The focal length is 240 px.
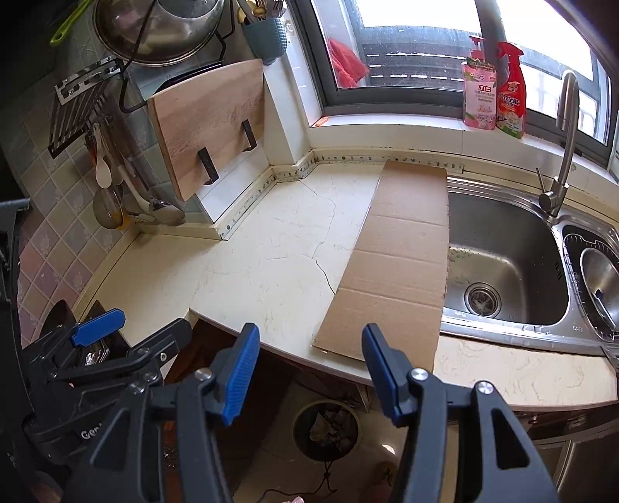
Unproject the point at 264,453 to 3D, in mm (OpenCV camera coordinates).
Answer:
(-201, 822, 783)

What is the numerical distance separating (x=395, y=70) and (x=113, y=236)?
1109 mm

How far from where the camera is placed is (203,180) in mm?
437

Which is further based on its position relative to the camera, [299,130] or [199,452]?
[299,130]

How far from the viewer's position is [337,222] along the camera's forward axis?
470 mm

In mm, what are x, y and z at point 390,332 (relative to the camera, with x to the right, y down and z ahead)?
(108, 88, 293)

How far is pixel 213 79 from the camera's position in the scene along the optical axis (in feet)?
1.003

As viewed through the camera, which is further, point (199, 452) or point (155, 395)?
point (155, 395)

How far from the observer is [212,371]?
0.255ft

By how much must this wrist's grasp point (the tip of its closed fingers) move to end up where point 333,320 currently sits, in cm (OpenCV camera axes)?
(3.2, 4.1, 19.9)

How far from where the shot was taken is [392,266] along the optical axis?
361 mm

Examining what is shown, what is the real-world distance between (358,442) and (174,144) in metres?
0.902

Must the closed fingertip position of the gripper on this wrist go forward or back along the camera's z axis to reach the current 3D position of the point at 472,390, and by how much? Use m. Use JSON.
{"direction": "back", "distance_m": 0.065}

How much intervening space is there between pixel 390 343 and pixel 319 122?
0.630 metres

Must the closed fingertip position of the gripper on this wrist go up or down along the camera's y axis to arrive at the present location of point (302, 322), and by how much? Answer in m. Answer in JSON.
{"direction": "down", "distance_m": 0.048}

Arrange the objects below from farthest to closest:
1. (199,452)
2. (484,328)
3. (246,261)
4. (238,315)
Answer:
(246,261)
(238,315)
(484,328)
(199,452)

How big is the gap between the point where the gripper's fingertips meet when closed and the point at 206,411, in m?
0.078

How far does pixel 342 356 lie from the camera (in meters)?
0.296

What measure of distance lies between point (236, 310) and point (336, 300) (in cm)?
17.4

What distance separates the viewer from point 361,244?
16.02 inches

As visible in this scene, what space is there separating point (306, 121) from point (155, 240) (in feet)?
1.981

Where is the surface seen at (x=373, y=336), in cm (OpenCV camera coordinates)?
(3.0, 3.3, 10.5)

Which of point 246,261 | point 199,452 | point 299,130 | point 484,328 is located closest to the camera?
point 199,452

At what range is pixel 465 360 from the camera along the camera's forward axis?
24.3 cm

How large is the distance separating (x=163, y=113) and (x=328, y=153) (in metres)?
0.494

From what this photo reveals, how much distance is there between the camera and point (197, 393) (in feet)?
0.210
